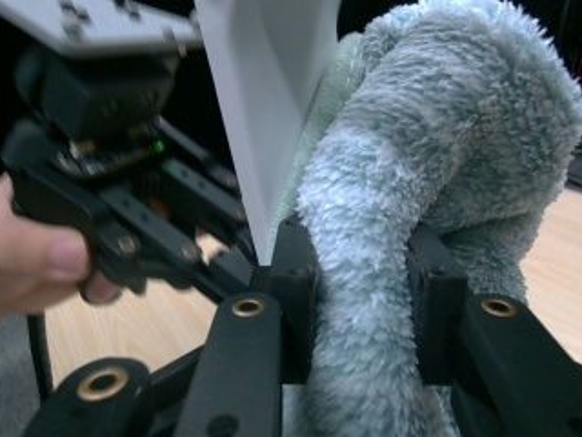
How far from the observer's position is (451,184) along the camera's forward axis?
0.101 m

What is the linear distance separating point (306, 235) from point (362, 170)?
1.9cm

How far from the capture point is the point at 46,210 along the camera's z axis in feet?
0.520

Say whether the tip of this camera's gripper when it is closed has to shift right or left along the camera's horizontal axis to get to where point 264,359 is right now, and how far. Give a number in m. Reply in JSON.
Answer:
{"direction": "left", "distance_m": 0.019}

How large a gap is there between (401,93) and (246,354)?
0.064m

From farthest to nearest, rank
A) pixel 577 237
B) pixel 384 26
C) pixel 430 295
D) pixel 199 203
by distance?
1. pixel 577 237
2. pixel 199 203
3. pixel 384 26
4. pixel 430 295

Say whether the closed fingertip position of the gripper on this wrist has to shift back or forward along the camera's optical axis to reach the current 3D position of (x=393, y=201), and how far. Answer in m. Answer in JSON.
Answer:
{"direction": "back", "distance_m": 0.027}

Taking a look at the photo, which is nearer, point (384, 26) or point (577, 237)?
point (384, 26)

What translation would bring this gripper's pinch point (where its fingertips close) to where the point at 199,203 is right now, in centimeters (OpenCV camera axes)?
(-5.7, -1.3, 7.2)

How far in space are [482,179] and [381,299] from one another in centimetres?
4.6

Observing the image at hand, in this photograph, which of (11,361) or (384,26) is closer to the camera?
(384,26)

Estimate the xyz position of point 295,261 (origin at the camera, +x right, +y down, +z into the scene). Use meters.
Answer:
(0.001, 0.008, 0.076)

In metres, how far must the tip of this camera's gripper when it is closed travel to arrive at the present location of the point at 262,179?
0.042

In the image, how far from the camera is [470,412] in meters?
0.066

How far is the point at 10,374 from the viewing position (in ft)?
3.935

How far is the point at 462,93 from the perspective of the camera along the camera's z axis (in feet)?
0.281

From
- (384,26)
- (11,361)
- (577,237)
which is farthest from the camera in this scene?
(11,361)

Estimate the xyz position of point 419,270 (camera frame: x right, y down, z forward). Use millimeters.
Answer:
(25, 10, 75)

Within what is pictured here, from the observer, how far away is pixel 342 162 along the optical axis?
0.290 feet

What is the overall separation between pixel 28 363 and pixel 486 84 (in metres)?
1.481

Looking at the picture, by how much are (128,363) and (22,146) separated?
5.32 inches

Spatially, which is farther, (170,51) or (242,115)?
(170,51)

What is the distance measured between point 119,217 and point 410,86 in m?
0.121

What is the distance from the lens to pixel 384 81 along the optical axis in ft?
0.299

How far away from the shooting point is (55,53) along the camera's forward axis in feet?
0.482

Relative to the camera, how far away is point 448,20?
0.089 meters

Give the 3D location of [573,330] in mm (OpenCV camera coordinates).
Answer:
(243, 96, 323)
